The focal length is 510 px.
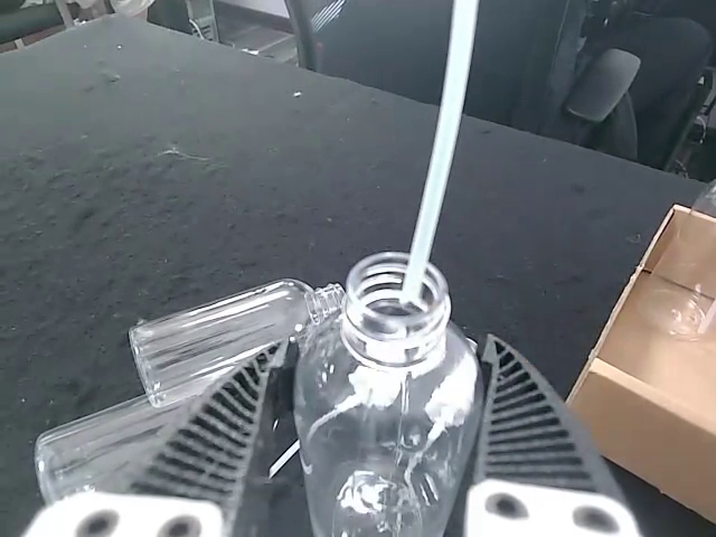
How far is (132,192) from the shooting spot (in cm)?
36.3

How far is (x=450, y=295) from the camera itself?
0.989 feet

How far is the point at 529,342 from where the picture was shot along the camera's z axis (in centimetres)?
27.8

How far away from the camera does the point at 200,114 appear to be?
0.437 meters

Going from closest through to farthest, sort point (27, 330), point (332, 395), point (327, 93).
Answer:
point (332, 395) < point (27, 330) < point (327, 93)

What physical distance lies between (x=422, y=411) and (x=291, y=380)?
3.3 centimetres

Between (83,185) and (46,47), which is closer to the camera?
(83,185)

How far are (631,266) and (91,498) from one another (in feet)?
1.071

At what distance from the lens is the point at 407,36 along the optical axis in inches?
27.51

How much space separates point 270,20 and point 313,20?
1580 millimetres

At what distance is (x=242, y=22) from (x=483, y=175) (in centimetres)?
214.6

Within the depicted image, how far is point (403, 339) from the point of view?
10.0 cm

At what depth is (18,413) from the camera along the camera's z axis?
24.9 centimetres

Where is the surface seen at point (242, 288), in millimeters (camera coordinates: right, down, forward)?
(-66, 15, 304)

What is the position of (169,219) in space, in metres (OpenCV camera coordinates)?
(-0.123, -0.030, 0.345)

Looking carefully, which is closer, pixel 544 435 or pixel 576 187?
pixel 544 435

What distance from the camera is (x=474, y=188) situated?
1.221ft
